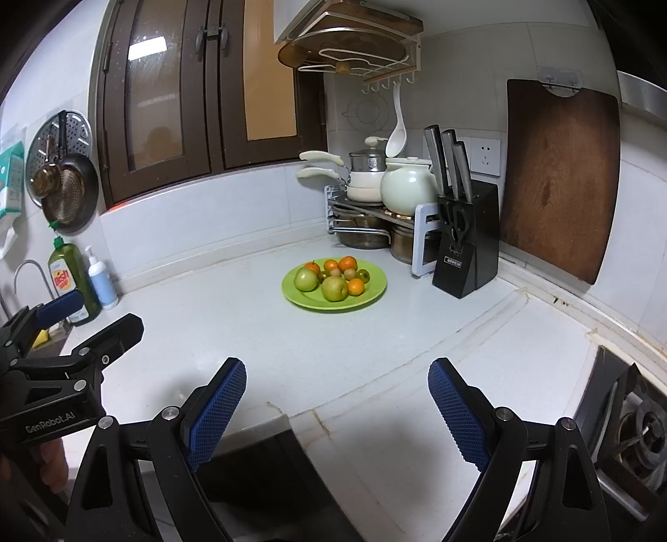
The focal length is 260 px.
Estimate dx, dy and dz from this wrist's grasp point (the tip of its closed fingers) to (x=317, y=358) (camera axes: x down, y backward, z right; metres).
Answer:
(0.070, -0.243, -0.032)

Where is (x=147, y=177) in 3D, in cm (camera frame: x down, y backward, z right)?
(-32.4, -55.7, -56.3)

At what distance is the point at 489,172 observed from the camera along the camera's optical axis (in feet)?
1.624

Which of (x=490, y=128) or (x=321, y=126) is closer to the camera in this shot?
(x=490, y=128)

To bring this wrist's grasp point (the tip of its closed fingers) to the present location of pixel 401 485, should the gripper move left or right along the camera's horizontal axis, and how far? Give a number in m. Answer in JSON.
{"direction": "right", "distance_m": 0.064}

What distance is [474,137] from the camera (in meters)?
0.491

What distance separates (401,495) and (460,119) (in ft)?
2.468

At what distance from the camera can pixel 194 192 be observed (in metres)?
0.605

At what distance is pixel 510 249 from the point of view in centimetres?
51.9

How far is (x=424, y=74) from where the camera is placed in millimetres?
515

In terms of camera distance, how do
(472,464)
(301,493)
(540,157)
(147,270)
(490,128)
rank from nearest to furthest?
(472,464), (301,493), (540,157), (490,128), (147,270)

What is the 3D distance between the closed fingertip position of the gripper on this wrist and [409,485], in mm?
194

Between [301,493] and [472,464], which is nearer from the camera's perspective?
[472,464]

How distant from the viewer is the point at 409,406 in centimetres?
28.7

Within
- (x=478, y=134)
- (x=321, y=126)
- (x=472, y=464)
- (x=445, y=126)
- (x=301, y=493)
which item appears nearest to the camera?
(x=472, y=464)

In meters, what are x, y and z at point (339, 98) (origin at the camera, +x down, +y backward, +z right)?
(-0.607, -0.668, 0.005)

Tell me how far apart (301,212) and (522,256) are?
657 millimetres

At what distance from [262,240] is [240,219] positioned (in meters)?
0.095

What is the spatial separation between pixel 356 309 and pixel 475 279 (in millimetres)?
259

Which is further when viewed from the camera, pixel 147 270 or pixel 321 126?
pixel 321 126

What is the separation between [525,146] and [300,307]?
22.91 inches

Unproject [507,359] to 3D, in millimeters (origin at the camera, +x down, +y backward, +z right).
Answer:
(115, -331, 270)

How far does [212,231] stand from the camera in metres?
0.682

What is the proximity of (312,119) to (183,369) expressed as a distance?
818 mm

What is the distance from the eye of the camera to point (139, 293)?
57.3 cm

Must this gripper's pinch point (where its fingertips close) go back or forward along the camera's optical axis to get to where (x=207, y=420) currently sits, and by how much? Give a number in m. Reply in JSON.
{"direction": "back", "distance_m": 0.056}

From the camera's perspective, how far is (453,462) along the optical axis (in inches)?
8.28
